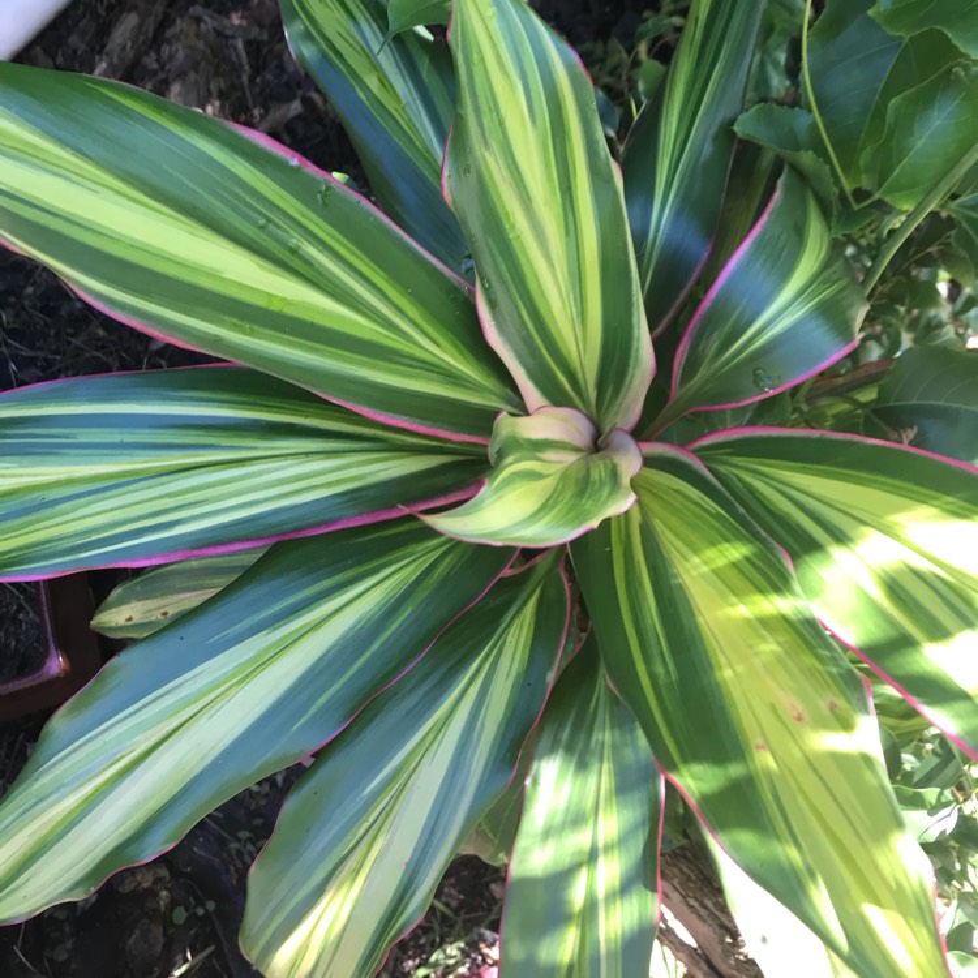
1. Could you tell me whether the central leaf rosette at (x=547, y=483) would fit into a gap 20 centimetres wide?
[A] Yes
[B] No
[A] Yes
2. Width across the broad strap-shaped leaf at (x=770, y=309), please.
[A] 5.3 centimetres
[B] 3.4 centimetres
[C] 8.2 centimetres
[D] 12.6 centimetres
[C] 8.2 centimetres
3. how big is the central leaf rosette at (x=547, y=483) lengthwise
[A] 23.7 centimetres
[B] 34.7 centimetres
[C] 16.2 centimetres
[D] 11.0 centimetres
[D] 11.0 centimetres
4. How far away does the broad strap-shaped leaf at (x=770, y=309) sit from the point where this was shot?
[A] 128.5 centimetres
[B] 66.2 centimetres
[B] 66.2 centimetres
